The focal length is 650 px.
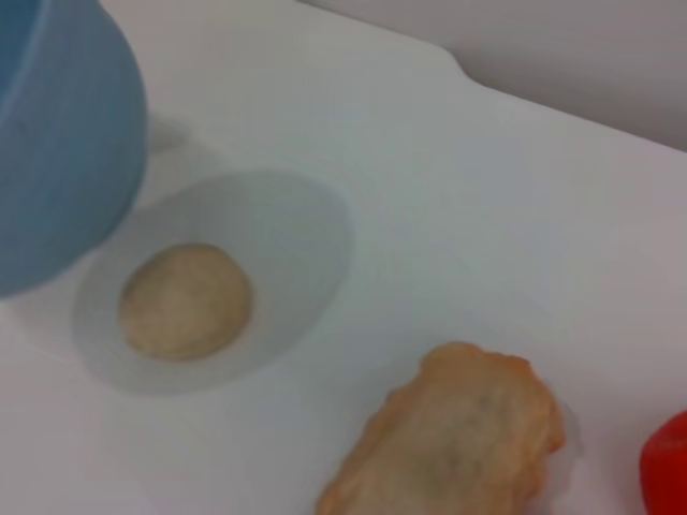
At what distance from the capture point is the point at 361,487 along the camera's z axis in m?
0.212

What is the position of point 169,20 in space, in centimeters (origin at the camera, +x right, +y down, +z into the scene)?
(-15.4, -20.3, 55.8)

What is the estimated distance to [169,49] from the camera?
1.726ft

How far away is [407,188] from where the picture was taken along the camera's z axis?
0.372 m

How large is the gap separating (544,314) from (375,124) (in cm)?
17.6

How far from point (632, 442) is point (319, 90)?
0.302 meters

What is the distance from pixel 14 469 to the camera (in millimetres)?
302

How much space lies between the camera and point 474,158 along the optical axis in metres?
0.377

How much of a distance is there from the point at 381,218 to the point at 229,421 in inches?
5.38

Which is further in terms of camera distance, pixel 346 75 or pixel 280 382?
pixel 346 75

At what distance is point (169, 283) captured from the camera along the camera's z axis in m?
0.307

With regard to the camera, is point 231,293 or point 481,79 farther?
point 481,79

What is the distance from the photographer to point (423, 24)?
0.465 m

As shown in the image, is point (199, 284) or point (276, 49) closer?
point (199, 284)

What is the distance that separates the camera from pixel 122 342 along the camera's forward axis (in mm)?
338

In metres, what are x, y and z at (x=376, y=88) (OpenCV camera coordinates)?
(0.017, -0.115, 0.440)

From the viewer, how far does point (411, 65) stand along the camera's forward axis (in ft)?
1.474

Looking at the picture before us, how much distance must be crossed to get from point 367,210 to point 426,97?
10.5 cm

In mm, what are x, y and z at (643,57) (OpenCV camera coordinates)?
(165, -114, 370)

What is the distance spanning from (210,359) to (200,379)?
0.011 m

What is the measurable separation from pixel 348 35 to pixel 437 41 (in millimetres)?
69
